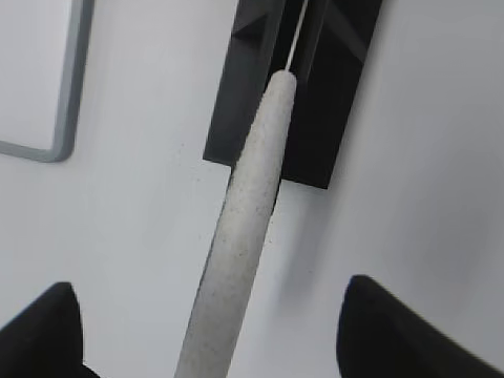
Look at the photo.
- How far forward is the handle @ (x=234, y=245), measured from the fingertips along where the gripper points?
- Approximately 57 millimetres
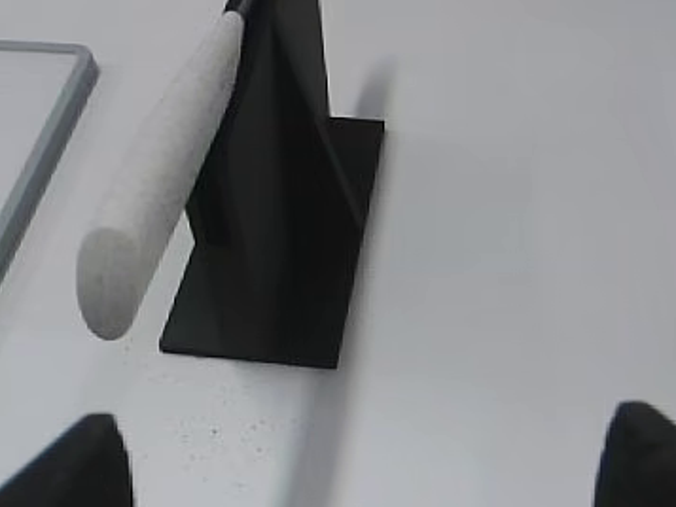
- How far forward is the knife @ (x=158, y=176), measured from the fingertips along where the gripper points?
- Approximately 154 millimetres
